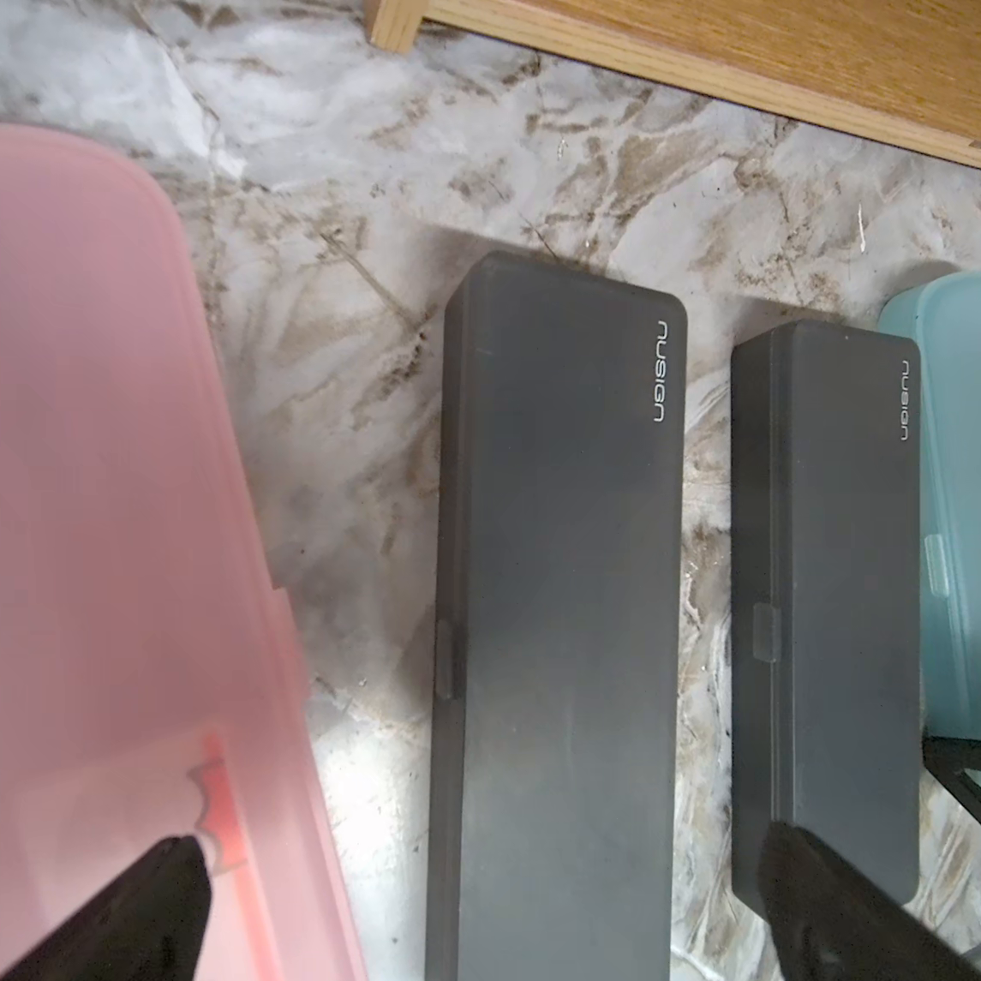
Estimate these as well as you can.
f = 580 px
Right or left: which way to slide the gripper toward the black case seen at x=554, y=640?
Right
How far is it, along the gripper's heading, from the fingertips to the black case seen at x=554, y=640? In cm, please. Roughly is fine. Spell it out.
Six centimetres
